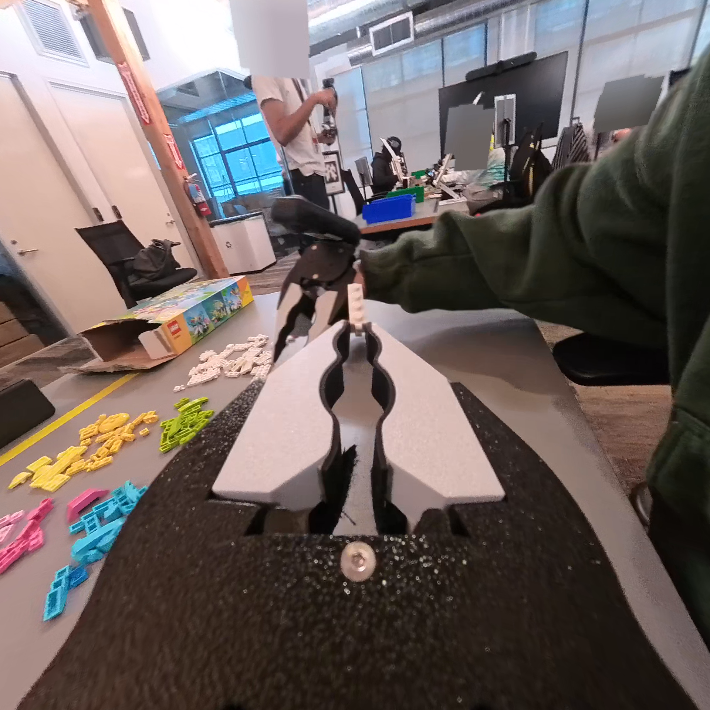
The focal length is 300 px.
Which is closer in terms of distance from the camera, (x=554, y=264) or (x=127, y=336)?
(x=554, y=264)

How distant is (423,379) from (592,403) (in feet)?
4.51

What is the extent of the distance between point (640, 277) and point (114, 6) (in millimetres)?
4275

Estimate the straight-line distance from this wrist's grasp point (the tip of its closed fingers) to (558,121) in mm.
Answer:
6023

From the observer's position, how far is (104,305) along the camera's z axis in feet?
11.87

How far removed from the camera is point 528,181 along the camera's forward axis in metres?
2.71

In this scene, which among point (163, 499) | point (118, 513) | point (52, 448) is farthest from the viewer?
point (52, 448)

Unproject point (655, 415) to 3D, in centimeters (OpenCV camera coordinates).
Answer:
(104.7, 21.2, 103.7)

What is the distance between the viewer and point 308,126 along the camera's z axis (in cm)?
185.5

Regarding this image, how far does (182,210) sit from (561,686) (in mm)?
4042

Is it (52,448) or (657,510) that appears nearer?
(657,510)

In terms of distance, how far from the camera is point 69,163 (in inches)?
128.19

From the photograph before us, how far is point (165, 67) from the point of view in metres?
3.78

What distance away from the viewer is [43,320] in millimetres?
3104

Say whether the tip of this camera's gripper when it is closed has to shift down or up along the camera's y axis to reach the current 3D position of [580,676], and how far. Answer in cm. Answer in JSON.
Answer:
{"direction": "down", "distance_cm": 5.7}

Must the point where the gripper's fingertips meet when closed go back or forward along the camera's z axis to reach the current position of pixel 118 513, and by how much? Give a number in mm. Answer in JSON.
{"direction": "forward", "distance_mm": 89}

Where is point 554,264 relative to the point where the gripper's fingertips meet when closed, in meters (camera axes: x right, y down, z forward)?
(0.193, -0.072, 0.135)

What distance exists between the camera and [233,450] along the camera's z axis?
0.07 meters

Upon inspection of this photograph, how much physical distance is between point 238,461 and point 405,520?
0.529 feet

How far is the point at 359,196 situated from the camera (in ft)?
10.67

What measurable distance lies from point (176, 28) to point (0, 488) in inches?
217.19

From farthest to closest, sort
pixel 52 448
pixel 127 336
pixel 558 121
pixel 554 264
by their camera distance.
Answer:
pixel 558 121, pixel 127 336, pixel 52 448, pixel 554 264

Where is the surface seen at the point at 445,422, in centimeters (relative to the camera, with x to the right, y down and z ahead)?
(2.5, 1.8, 8.1)

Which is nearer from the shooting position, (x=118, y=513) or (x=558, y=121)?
(x=118, y=513)

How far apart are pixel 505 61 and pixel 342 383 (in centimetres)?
610.5

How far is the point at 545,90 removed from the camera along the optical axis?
4.17 meters

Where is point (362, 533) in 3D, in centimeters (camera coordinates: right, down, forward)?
(0.5, 11.6, 19.3)
